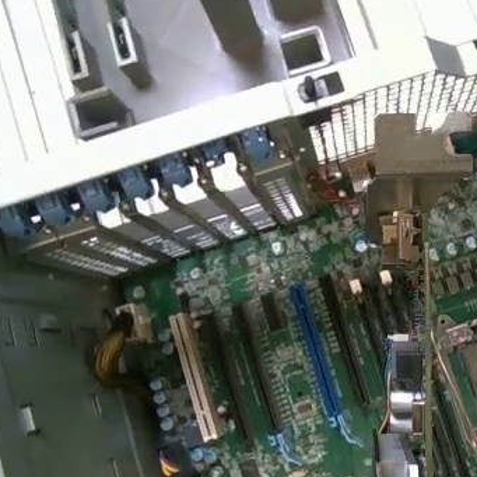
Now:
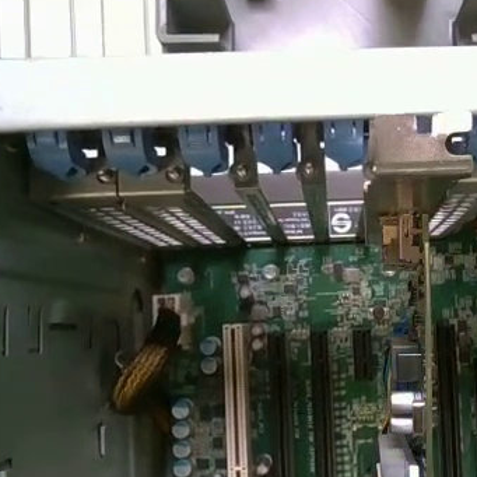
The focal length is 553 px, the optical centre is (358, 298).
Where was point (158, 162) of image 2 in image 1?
[75, 213]
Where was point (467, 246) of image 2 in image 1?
[329, 218]
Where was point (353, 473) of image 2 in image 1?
[288, 399]
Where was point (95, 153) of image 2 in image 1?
[38, 218]
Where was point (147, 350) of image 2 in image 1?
[110, 337]
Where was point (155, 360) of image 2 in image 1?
[116, 341]
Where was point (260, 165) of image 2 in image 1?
[136, 199]
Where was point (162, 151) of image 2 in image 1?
[77, 206]
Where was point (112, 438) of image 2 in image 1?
[108, 406]
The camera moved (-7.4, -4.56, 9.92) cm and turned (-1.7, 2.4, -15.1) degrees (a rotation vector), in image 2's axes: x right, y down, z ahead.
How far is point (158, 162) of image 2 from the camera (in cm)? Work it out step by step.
In image 1: (75, 213)
Lens distortion: small
Without the rotation = (75, 213) rotated by (1.7, -2.4, 15.1) degrees = (79, 118)
Parallax in x = 79 − 158 = -79 px
Pixels from centre = 79 − 358 = -279 px
Depth = (focal length × move right − pixels from centre × move ahead) ÷ parallax = (553 × (-7.4) − (-279) × 9.92) ÷ (-79) = (-4092.2 − (-2767.68)) ÷ (-79) = -1324.52 ÷ (-79) = 16.8 cm
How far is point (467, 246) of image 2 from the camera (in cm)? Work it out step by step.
In image 1: (329, 218)
Lens distortion: small
Without the rotation = (329, 218) rotated by (1.7, -2.4, 15.1) degrees = (330, 193)
Parallax in x = 330 − 467 = -137 px
Pixels from centre = 330 − 358 = -28 px
Depth = (focal length × move right − pixels from centre × move ahead) ÷ parallax = (553 × (-7.4) − (-28) × 9.92) ÷ (-137) = (-4092.2 − (-277.76)) ÷ (-137) = -3814.44 ÷ (-137) = 27.8 cm
